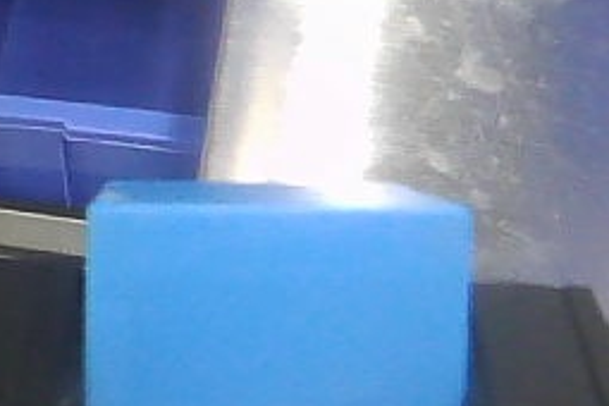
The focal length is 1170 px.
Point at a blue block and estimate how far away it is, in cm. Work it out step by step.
Location: (280, 330)
Edges: (87, 386), (464, 386)
Size in pixels = 464 − 87 = 377 px
Actual size ≈ 3.3 cm
Depth = focal length × actual size ÷ size in pixels = 1170 × 3.3 ÷ 377 = 10.2 cm
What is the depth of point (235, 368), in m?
0.10
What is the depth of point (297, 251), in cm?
9.8
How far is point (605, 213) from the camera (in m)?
0.31
